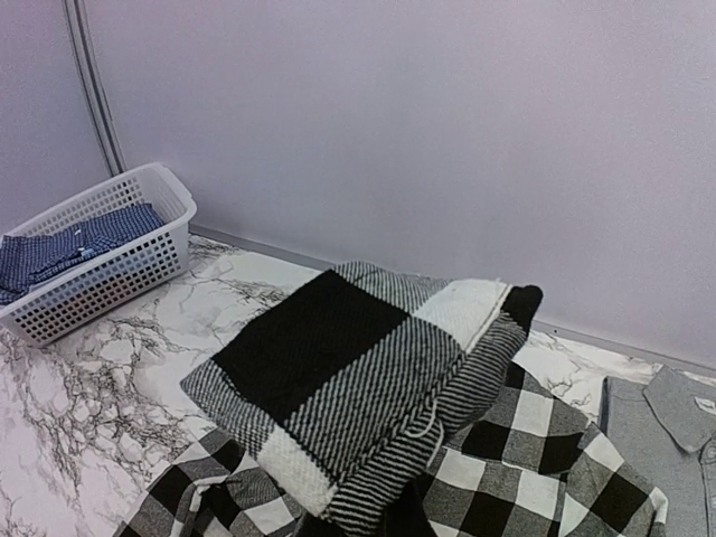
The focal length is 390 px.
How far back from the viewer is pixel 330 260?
561 mm

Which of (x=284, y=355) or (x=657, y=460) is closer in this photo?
(x=284, y=355)

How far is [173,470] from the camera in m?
0.27

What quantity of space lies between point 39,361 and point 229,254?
13.28 inches

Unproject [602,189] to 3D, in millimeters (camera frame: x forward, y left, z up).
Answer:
(325, -255, 76)

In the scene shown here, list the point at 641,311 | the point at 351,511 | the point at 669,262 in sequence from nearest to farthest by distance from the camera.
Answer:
the point at 351,511
the point at 669,262
the point at 641,311

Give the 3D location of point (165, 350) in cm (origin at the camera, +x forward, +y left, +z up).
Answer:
(43.1, 22.7, -10.5)

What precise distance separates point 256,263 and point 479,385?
510 mm

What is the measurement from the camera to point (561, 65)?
0.28m

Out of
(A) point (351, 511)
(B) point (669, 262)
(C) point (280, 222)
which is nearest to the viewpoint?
(A) point (351, 511)

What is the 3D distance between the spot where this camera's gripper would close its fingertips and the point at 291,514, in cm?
22.6

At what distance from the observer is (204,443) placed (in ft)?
1.03

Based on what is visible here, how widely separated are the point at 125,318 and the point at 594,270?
60.4 cm

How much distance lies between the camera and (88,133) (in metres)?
0.60

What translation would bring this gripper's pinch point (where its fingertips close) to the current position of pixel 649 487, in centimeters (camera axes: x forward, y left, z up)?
(11.8, -24.6, -13.0)

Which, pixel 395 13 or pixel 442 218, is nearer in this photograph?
pixel 395 13

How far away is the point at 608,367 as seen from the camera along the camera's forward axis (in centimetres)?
37.5

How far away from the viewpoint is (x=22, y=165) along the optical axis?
49.4cm

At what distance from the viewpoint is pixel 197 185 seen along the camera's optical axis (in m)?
0.60

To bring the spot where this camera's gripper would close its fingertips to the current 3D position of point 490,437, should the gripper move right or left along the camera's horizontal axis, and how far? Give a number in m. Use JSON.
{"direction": "right", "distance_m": 0.134}

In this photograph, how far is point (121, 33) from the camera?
0.47 meters

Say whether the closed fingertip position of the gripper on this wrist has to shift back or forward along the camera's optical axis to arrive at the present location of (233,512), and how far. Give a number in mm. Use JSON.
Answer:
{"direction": "forward", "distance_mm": 165}

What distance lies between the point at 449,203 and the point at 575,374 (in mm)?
246

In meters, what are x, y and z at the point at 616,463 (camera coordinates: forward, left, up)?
(0.245, -0.231, -0.171)

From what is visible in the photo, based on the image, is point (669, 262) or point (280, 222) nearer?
point (669, 262)

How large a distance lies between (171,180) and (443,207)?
421 mm
